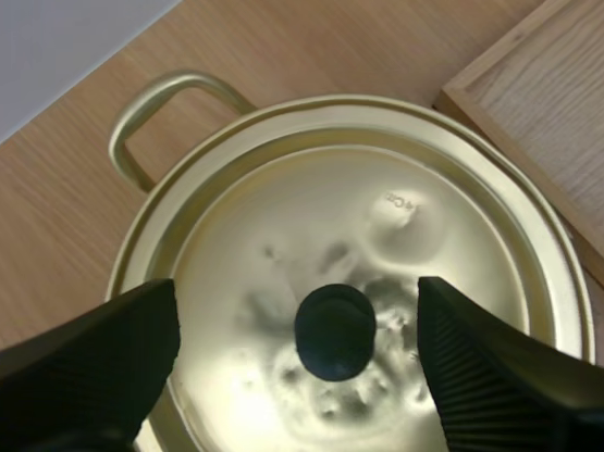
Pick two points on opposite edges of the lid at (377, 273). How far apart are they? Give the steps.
Actual size ≈ 16.5 cm
Edge pixels: (114, 273), (580, 273)
Size in pixels = 580 - 114 = 466 px
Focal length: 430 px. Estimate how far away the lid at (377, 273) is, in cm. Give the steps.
Distance = focal length · actual size / size in pixels = 430 · 16.5 / 466 = 15.2 cm
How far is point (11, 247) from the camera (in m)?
0.232
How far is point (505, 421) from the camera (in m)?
0.066
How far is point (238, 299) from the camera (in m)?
0.152
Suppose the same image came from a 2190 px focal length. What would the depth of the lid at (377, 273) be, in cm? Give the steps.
Distance = focal length · actual size / size in pixels = 2190 · 16.5 / 466 = 77.5 cm
